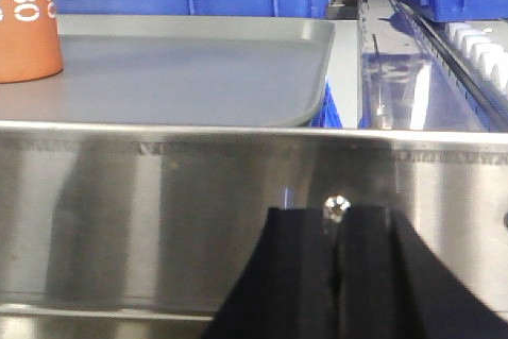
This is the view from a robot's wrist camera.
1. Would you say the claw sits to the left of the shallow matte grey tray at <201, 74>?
no
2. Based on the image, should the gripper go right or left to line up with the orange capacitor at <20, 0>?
left
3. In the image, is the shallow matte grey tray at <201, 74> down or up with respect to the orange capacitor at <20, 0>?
down
